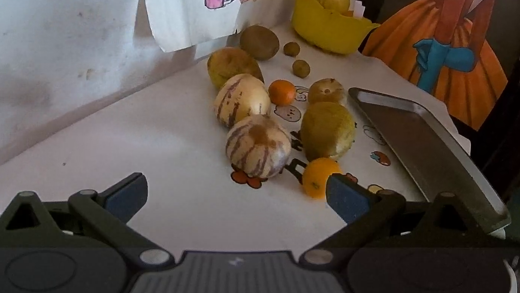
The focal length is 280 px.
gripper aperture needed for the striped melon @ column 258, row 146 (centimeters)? Just about 5.0 cm.
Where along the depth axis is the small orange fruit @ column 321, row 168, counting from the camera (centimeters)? The small orange fruit @ column 321, row 168 sits about 20.7 cm away.
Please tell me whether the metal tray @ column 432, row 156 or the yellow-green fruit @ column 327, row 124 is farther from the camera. The metal tray is more distant.
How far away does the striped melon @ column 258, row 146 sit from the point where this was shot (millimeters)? Looks like 201 mm.
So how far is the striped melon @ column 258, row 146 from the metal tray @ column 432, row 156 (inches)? Roughly 12.2 in in a straight line.
